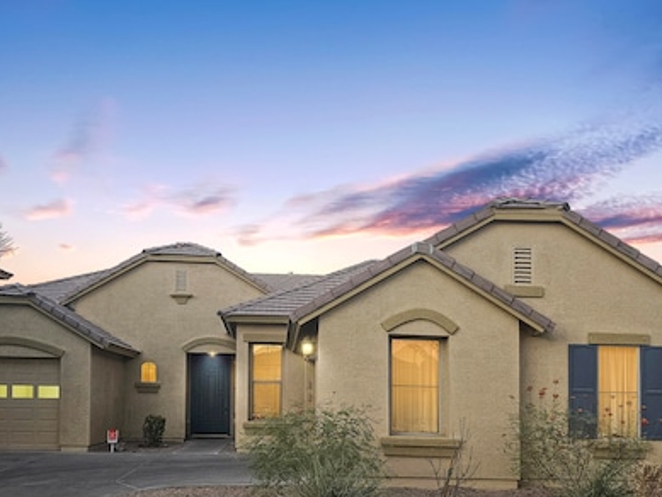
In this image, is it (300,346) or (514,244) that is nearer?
(514,244)

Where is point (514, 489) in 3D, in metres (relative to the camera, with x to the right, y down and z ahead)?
(2.96, 3.87, 14.59)

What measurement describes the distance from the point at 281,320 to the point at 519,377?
697cm

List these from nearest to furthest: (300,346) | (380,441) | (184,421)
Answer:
(380,441), (300,346), (184,421)

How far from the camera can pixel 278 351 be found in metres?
22.1

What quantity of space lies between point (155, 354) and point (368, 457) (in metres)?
13.8

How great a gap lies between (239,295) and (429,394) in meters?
11.4

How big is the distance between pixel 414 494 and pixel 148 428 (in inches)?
443

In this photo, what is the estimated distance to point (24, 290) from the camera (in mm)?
21751

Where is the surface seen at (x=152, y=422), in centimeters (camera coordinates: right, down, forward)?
(-461, 450, 2324)

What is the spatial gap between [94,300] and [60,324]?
13.3 ft

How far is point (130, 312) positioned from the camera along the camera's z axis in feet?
82.4

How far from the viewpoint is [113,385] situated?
23660 mm

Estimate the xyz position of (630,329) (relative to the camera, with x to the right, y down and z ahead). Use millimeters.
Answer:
(5106, 1376, 15412)

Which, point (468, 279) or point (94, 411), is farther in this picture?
point (94, 411)

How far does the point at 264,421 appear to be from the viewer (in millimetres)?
12885

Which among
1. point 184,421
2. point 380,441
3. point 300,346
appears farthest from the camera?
point 184,421

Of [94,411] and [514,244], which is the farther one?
[94,411]

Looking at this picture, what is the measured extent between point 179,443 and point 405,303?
38.4ft

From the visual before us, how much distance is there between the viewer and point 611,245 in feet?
50.9

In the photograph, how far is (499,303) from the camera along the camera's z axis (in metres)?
14.7

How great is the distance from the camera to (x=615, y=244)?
15501mm

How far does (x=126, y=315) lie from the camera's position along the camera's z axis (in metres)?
25.1
